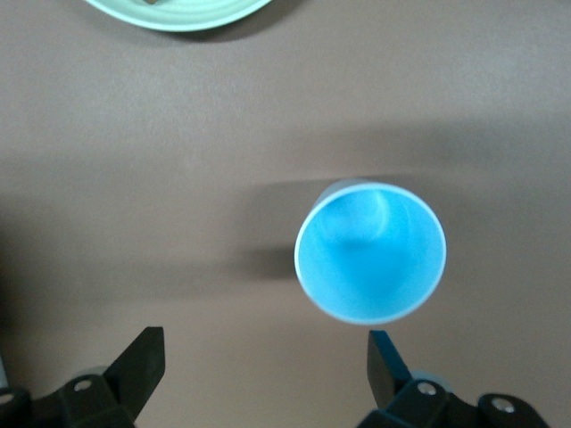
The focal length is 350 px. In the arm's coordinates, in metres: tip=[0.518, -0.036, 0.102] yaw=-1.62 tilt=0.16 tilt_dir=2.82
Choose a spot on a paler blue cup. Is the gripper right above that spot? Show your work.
Paler blue cup: at (369, 256)
Going straight down, the gripper lands at: (280, 264)
Offset right in the image ≈ 0.065 m
Offset up in the image ≈ 0.013 m
Image right, in the arm's axes = (cos(yaw), sin(yaw)) = (cos(-1.62), sin(-1.62)) = (-0.049, -0.999)
Image up, in the arm's axes = (-sin(yaw), cos(yaw)) = (0.999, -0.049)
Move = offset right × image right + offset up × image up = 0.065 × (-0.049, -0.999) + 0.013 × (0.999, -0.049) = (0.010, -0.066) m
New position = tip + move = (0.518, -0.036) + (0.010, -0.066) = (0.528, -0.102) m
Distance to move = √(0.010² + (-0.066)²) = 0.067 m
Lined up (within 0.02 m)? 0.067 ≥ 0.02, so no
